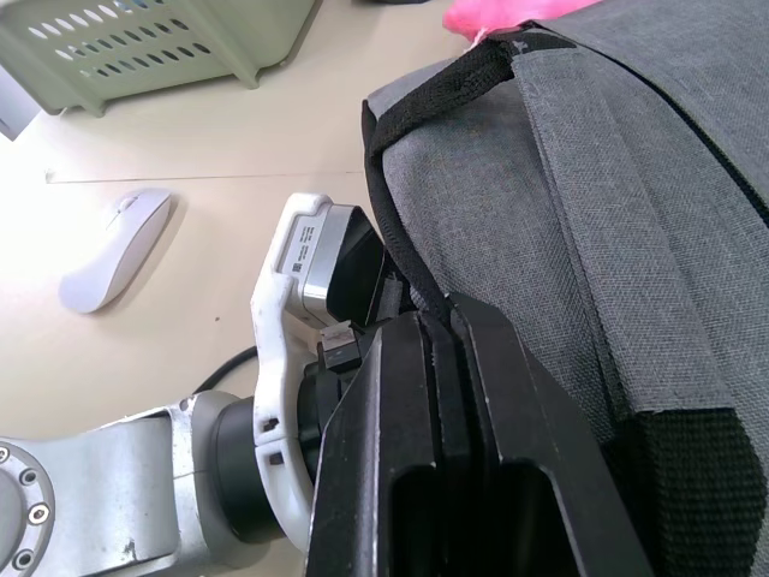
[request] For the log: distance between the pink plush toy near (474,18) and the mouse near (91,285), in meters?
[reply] about 0.305 m
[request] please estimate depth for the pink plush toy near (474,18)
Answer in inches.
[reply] about 11.0 in
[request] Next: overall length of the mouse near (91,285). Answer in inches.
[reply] about 4.2 in
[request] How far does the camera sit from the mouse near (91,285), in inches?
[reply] about 12.8 in
